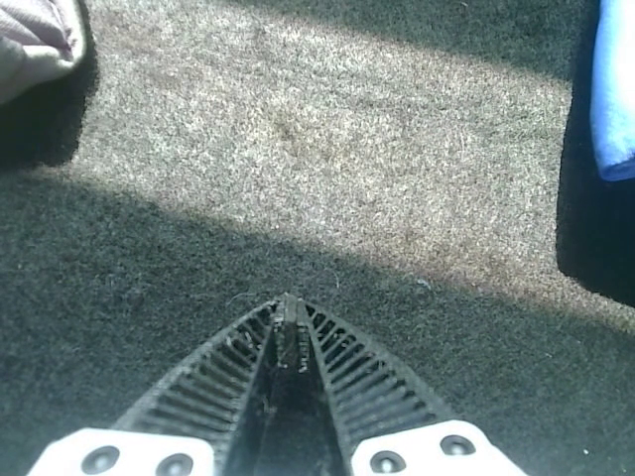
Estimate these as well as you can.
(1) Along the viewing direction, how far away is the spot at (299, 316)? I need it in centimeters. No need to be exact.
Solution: roughly 12 cm
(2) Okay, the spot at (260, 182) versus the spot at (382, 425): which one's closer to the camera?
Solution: the spot at (382, 425)
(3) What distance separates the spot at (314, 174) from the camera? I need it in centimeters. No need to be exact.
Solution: roughly 15 cm
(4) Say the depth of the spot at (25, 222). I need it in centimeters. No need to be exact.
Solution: roughly 14 cm
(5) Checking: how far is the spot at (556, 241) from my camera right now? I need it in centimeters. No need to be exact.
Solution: roughly 15 cm
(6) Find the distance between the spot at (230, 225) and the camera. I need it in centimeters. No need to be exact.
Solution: roughly 15 cm
